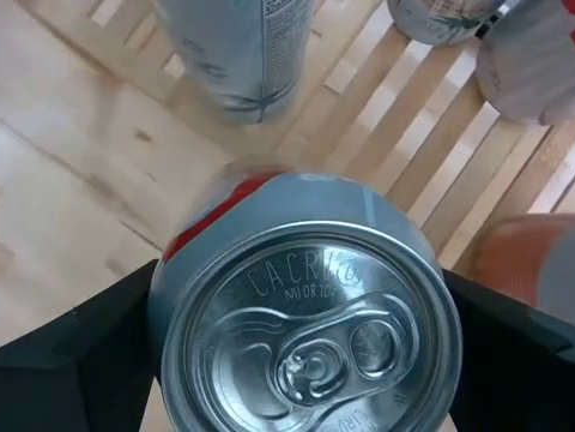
Prompt: Looking down from my wrist, is the taller can at column 240, row 37 off to my left?
A. No
B. Yes
Response: B. Yes

Prompt: Looking down from my wrist, is the silver-topped can at column 436, row 22 off to my left?
A. No
B. Yes
Response: A. No

Prompt: Looking down from my wrist, is the Coke can at column 562, row 55 off to my left?
A. Yes
B. No
Response: B. No

Prompt: Fingertips to the silver can at column 303, row 319, what's the distance?
A. 5 cm
B. 4 cm
Response: B. 4 cm

Prompt: wrist camera: gripper needs up or down to point at the silver-topped can at column 436, row 22?
A. down
B. up
Response: B. up

